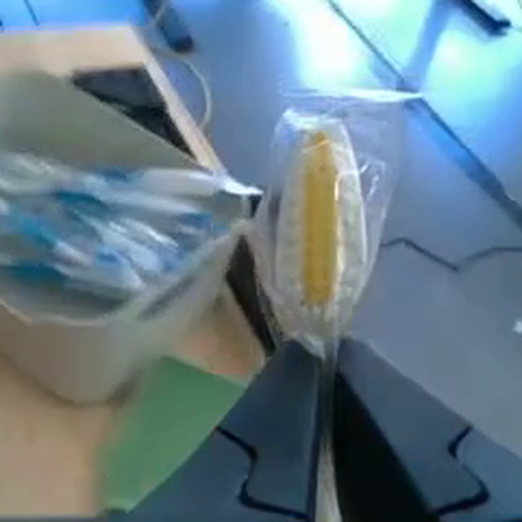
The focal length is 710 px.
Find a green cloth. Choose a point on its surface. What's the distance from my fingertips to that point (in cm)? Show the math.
Where the fingertips would meet: pixel (328, 366), depth ≈ 10.9 cm
Green cloth: pixel (183, 399), depth ≈ 37.9 cm
Forward = object depth - fingertip depth = 37.9 - 10.9 = 27.0 cm
Right of the fingertips ≈ -5.2 cm
Down from the fingertips ≈ 6.4 cm
Distance = sqrt(forward^2 + right^2 + down^2) = sqrt(27.0^2 + (-5.2)^2 + 6.4^2) = 28.2 cm
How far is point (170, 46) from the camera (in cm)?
234.8
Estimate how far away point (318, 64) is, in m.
2.453
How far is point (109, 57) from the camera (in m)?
0.624
